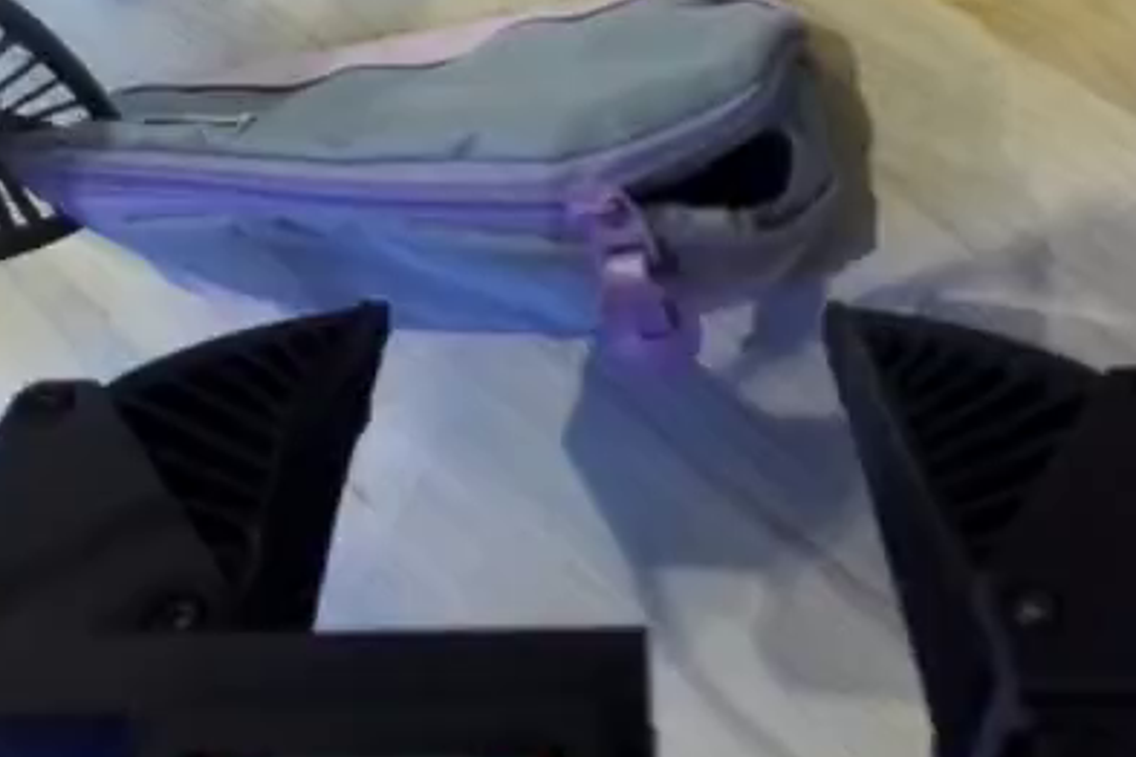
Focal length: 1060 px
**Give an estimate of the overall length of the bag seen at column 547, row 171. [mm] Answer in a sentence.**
Taking its longest dimension, the bag seen at column 547, row 171 measures about 161 mm.

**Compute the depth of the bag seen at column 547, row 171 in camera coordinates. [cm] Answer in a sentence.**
The distance from the camera to the bag seen at column 547, row 171 is 20.1 cm.

